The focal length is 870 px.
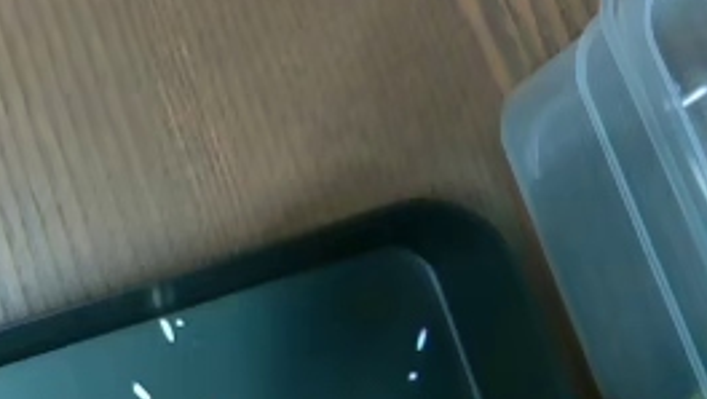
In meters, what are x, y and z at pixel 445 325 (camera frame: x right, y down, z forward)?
(0.026, 0.038, 0.277)

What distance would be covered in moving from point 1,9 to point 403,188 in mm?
140

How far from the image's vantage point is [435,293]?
278mm

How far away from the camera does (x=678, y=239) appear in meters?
0.20

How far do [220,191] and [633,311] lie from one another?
0.12 metres

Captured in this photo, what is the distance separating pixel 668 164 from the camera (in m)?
0.19

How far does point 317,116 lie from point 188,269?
0.06m

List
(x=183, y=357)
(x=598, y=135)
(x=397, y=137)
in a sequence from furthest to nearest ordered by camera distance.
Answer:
(x=397, y=137) > (x=183, y=357) > (x=598, y=135)

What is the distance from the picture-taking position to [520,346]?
267mm

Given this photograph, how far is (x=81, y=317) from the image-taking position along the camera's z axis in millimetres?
250

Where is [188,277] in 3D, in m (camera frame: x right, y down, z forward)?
(-0.049, 0.023, 0.257)

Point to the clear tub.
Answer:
(689, 124)

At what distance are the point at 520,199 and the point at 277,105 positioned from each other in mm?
81

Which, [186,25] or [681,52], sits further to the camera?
[681,52]

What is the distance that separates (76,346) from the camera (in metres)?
0.25

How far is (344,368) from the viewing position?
269 millimetres

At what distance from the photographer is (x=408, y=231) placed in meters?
0.27

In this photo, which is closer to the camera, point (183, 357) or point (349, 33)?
point (183, 357)
